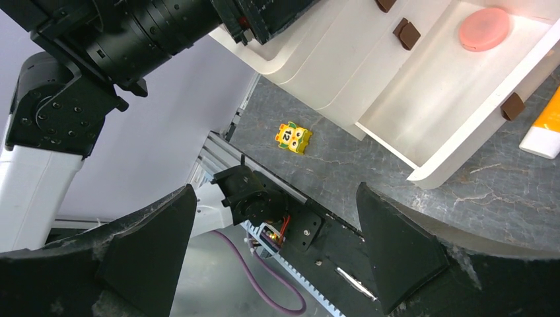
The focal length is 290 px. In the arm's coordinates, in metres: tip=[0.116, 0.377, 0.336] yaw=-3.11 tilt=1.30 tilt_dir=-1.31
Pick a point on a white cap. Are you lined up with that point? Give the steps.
White cap: at (541, 140)
Spot straight below the gripper: (427, 230)
Gap right in the picture ≈ 0.137 m
Gap up in the picture ≈ 0.091 m
Picture right, in the arm's axes = (cos(yaw), sin(yaw)) = (cos(-3.11), sin(-3.11)) = (-1.000, -0.032)
Picture up, in the arm's axes = (-sin(yaw), cos(yaw)) = (0.032, -1.000)
Move = gap right × picture right + gap up × picture up = 0.137 × (-1.000, -0.032) + 0.091 × (0.032, -1.000) = (-0.134, -0.095) m
New position = tip + move = (0.116, 0.377) + (-0.134, -0.095) = (-0.018, 0.282) m
Length of the move = √((-0.134)² + (-0.095)²) = 0.164 m
Lined up (within 0.02 m)? 0.164 ≥ 0.02, so no
